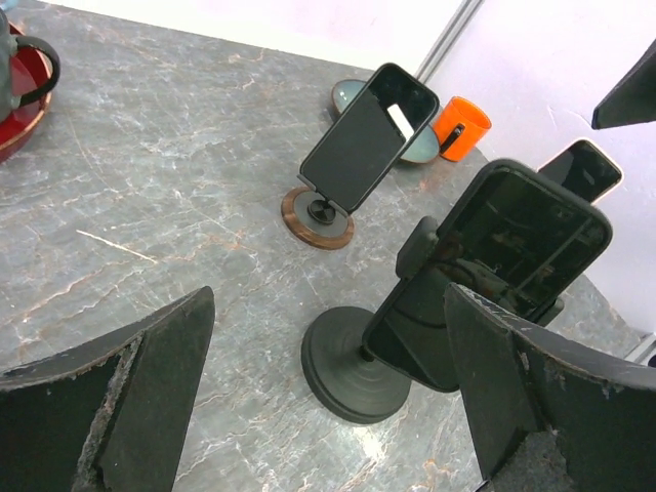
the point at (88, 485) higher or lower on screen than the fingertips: Lower.
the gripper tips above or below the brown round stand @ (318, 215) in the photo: Below.
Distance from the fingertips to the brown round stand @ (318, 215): 32.4cm.
